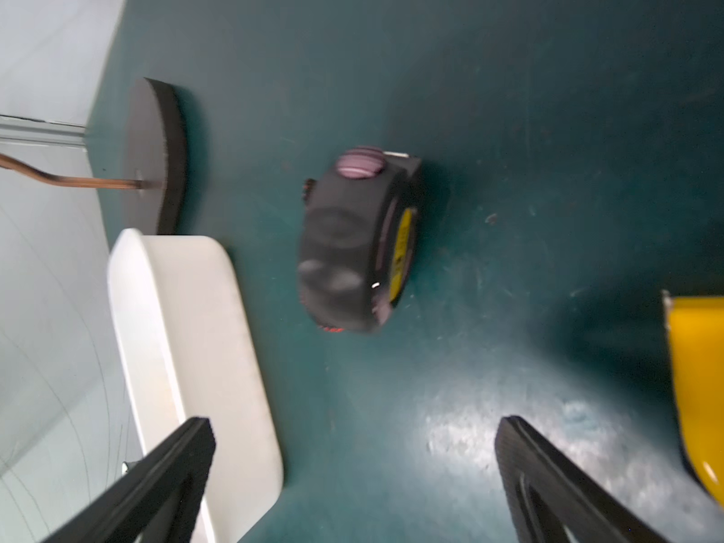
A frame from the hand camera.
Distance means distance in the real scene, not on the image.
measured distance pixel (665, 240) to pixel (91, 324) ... 80.3 centimeters.
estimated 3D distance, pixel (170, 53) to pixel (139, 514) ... 36.5 centimeters.
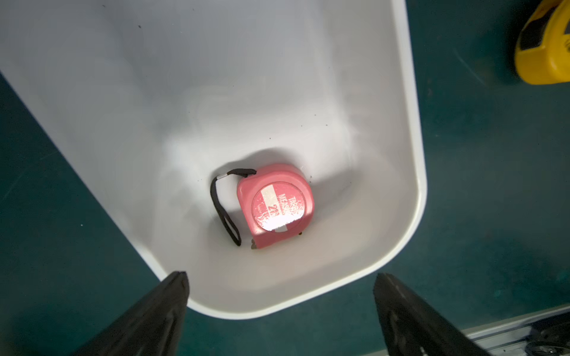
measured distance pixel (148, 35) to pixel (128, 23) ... 1.2 centimeters.
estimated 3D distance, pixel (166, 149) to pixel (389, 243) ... 16.7 centimeters.
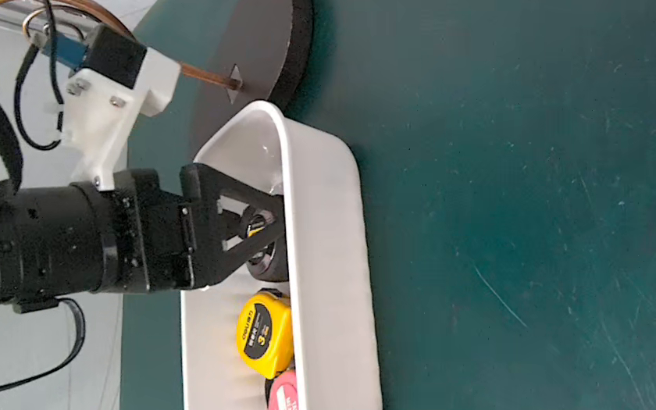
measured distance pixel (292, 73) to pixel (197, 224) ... 17.9 centimeters.
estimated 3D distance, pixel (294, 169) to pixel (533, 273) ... 16.5 centimeters.
